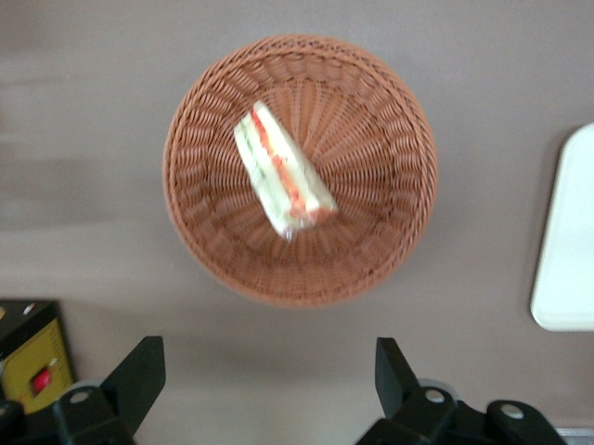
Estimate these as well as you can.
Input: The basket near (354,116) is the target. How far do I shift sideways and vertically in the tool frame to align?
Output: Move the gripper 7.4 cm to the right and 13.5 cm up.
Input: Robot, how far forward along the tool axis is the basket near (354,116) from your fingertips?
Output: Estimated 26.2 cm.
